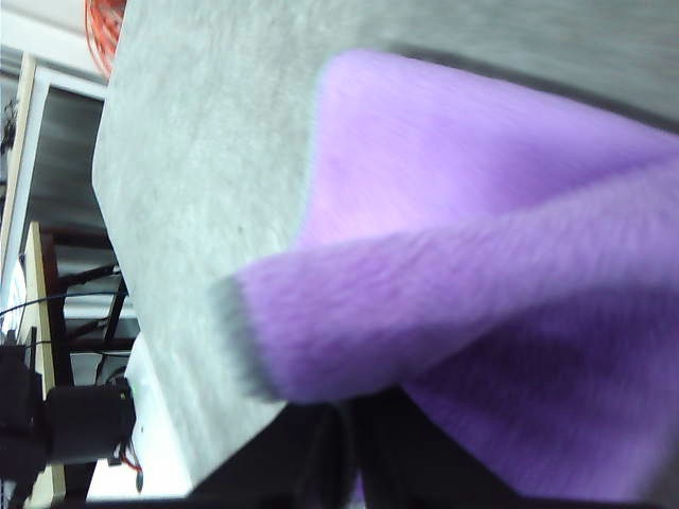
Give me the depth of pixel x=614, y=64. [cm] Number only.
12.4
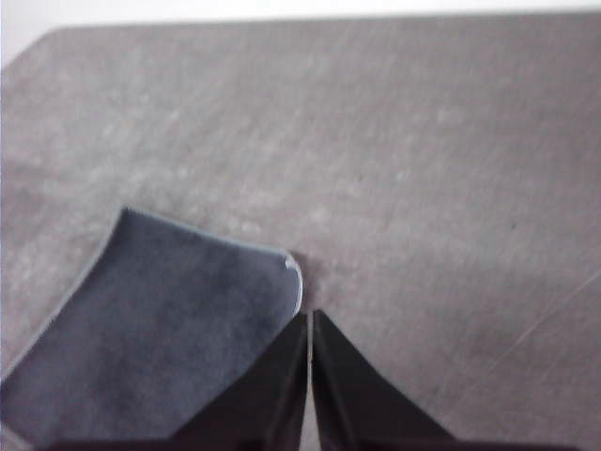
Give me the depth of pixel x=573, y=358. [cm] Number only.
28.1
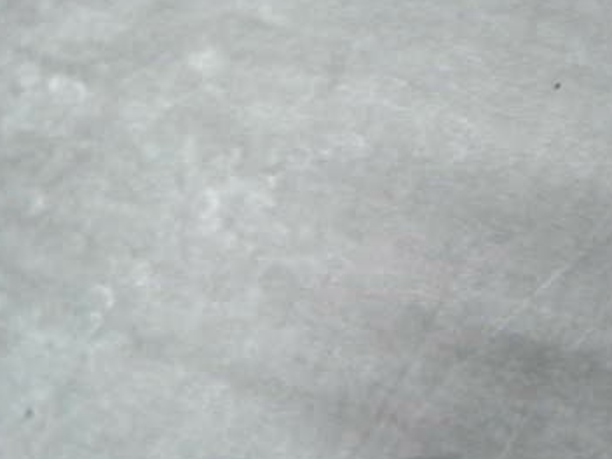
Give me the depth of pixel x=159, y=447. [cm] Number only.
31.5
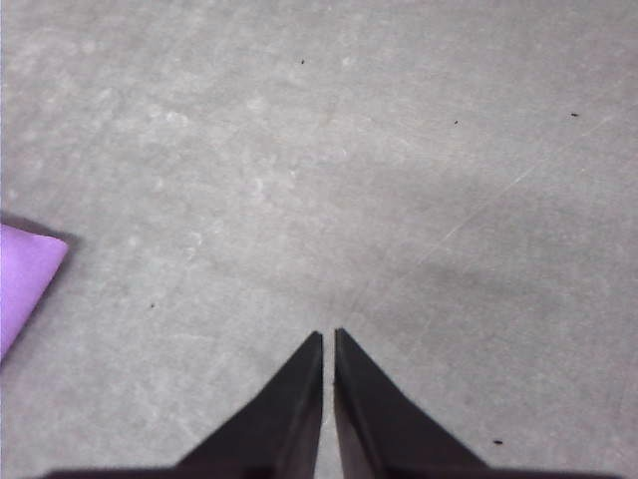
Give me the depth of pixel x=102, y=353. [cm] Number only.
32.2
